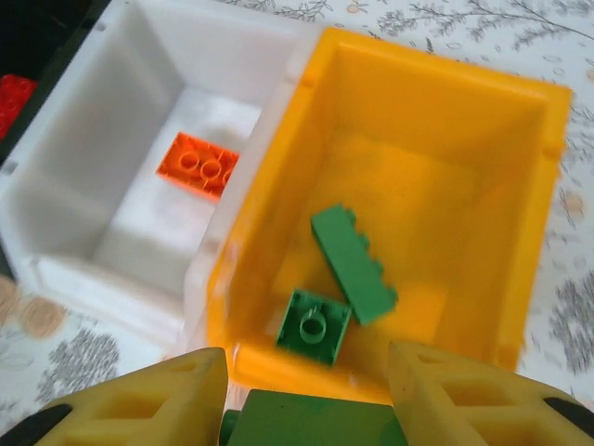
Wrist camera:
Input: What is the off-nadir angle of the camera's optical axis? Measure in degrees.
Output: about 18 deg
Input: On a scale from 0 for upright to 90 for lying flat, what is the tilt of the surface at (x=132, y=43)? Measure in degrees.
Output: about 0 deg
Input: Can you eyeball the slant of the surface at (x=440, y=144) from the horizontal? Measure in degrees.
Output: about 89 deg
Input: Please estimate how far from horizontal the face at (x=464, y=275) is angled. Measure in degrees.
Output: about 89 deg
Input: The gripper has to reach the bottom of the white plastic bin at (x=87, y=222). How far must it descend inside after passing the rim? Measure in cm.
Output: about 7.6 cm
